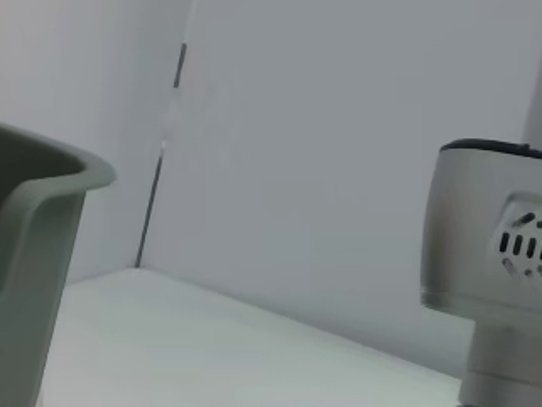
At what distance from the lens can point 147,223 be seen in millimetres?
929

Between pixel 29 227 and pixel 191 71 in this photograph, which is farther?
pixel 191 71

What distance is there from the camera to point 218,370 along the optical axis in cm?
70.9

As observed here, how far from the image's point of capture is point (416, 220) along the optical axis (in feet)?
2.821

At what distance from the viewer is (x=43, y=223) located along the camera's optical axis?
0.929ft

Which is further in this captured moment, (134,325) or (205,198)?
(205,198)

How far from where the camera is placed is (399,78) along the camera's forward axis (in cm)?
85.4

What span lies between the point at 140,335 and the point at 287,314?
0.617 feet

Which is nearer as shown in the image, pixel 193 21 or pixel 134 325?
pixel 134 325

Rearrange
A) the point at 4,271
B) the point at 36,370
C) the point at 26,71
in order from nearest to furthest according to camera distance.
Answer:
1. the point at 4,271
2. the point at 36,370
3. the point at 26,71

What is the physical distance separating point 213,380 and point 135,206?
0.259 metres

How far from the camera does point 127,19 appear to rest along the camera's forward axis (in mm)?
810

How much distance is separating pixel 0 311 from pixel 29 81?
0.462 meters

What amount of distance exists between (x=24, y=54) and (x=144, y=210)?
0.253 meters

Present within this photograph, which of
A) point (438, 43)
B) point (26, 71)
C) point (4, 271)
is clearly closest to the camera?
point (4, 271)

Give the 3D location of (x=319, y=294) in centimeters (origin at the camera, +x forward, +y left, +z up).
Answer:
(88.8, -4.2, -7.9)

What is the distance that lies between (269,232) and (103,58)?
8.37 inches

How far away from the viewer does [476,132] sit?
84.1cm

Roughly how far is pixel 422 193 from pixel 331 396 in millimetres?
220

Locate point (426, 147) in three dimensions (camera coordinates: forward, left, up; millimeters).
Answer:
(853, -127, 45)

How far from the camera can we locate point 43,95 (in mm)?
729

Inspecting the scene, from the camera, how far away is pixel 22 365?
12.12 inches

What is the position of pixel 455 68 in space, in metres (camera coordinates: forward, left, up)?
(0.841, -0.147, 0.108)
